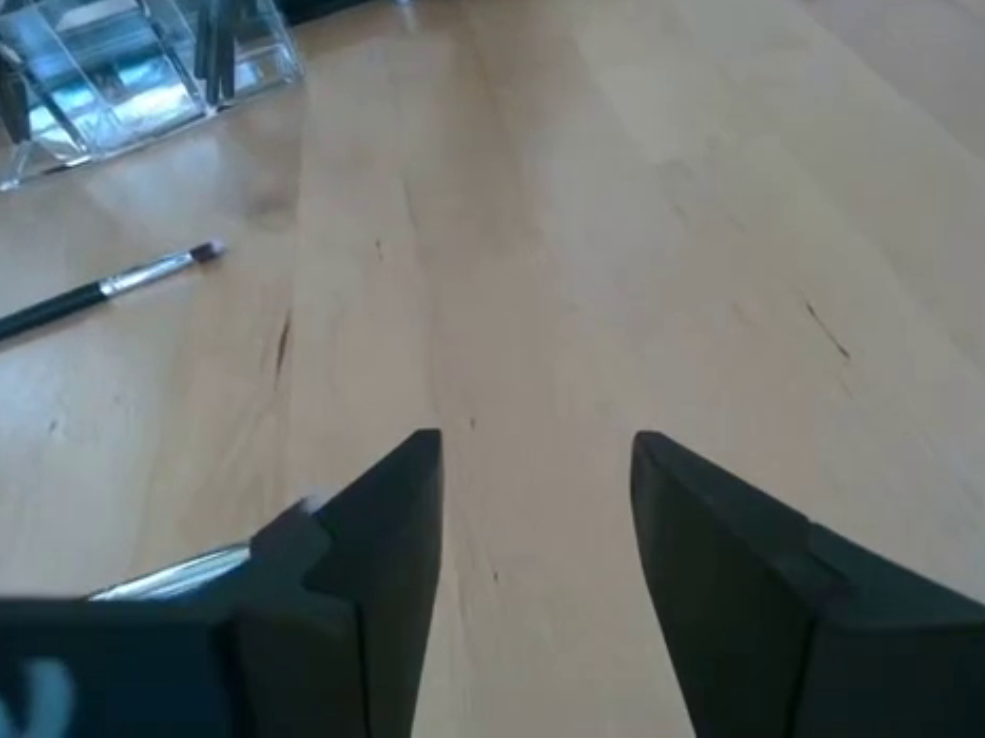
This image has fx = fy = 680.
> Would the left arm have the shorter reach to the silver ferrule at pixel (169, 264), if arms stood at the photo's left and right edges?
yes
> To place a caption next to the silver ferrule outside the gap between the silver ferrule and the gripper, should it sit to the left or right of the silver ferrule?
left
